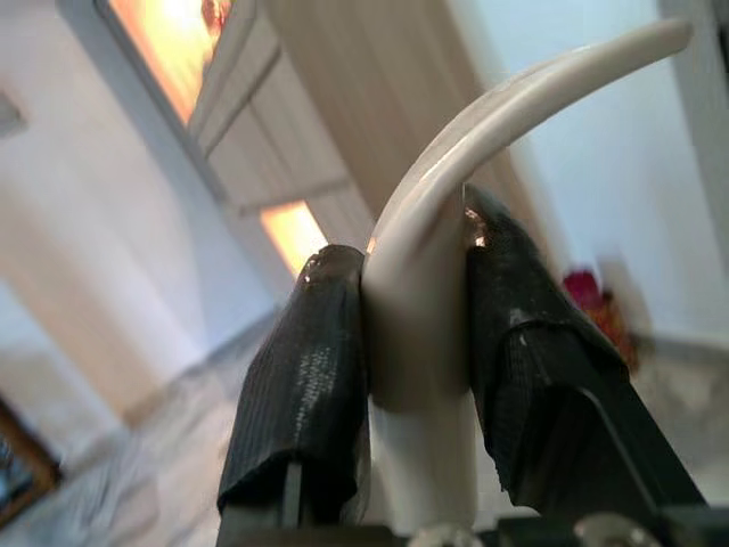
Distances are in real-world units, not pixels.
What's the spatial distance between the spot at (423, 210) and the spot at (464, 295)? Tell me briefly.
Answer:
They're about 16 mm apart.
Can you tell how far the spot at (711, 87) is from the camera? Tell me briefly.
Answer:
Somewhere near 869 mm.
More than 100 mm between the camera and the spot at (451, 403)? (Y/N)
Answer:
N
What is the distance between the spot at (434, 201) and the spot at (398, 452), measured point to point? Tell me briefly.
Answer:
The distance is about 51 mm.
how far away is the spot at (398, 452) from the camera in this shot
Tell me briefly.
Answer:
89 mm, roughly.
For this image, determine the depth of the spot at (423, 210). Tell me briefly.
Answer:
About 69 mm.
